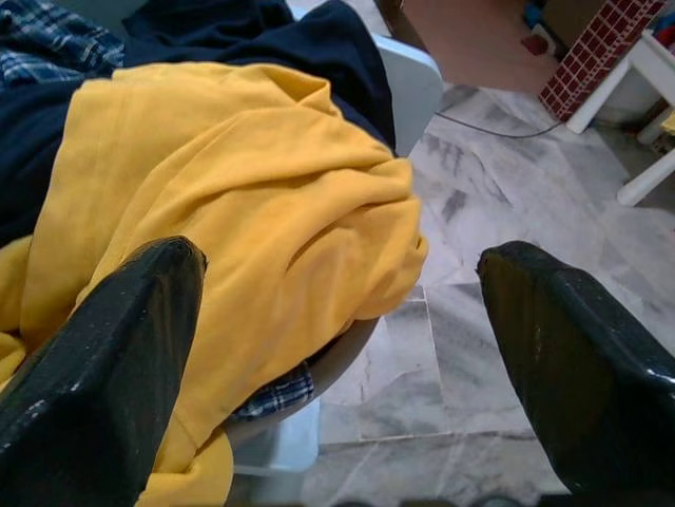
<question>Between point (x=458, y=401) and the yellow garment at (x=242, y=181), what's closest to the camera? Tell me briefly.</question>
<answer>Going with the yellow garment at (x=242, y=181).</answer>
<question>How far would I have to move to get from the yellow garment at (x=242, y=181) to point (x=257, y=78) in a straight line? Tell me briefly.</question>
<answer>Just about 115 mm.</answer>
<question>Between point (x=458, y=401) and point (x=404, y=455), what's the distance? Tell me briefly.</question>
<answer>About 179 mm.</answer>
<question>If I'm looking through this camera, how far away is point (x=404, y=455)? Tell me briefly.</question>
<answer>About 838 mm from the camera.</answer>
